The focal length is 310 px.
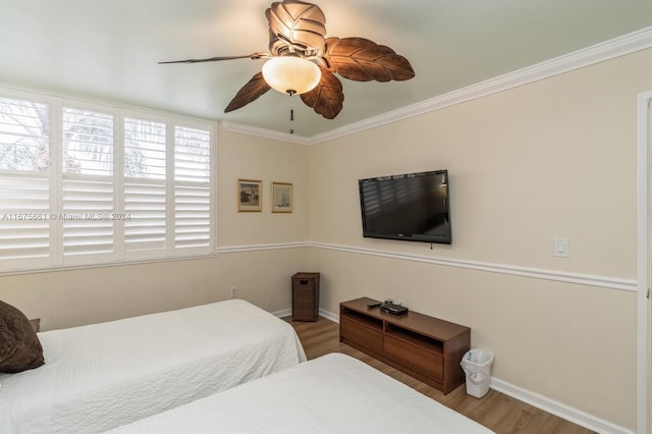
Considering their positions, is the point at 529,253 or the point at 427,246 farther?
the point at 427,246

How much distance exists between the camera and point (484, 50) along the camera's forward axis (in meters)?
2.09

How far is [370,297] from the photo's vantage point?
364 centimetres

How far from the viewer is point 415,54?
2.14 meters

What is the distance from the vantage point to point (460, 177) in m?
2.82

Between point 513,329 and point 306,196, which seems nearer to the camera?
point 513,329

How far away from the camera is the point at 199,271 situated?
360cm

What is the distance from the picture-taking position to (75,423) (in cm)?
147

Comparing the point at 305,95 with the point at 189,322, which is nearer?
the point at 305,95

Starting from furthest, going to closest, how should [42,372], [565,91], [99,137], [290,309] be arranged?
[290,309] → [99,137] → [565,91] → [42,372]

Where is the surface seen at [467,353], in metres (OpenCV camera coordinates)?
(1.19, 1.15, 2.64)

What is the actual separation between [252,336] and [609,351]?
2.35 metres

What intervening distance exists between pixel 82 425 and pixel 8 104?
2.69 m

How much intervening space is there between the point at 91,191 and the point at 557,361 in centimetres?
415

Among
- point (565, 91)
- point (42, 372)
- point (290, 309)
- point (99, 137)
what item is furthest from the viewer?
point (290, 309)

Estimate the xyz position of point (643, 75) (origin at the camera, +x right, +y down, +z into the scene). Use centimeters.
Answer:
(195, -87, 192)

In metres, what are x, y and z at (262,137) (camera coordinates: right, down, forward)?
(-0.83, -1.05, 4.09)

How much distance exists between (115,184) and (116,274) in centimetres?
89

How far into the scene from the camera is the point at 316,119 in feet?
11.9

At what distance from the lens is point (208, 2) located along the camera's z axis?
1.62 m

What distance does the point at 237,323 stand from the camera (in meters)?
2.39

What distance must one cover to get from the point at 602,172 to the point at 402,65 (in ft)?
5.15

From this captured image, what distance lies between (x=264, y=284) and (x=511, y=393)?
2.85 metres
